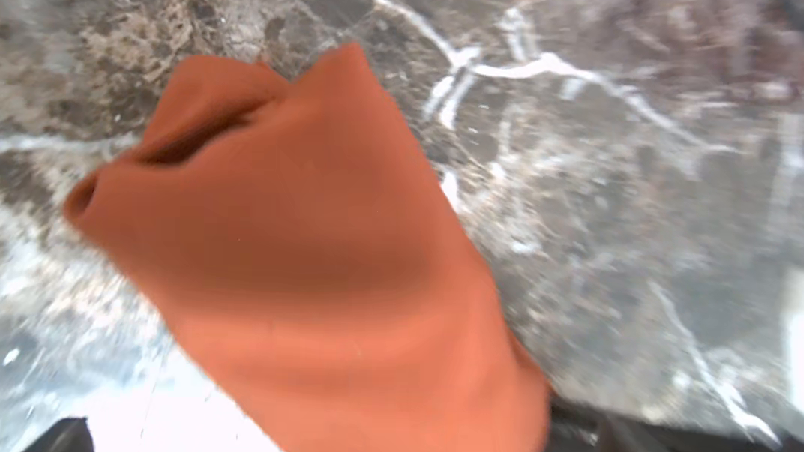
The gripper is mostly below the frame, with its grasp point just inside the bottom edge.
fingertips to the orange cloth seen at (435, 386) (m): 0.053
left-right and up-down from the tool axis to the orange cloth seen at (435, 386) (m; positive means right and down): [0.026, 0.028]
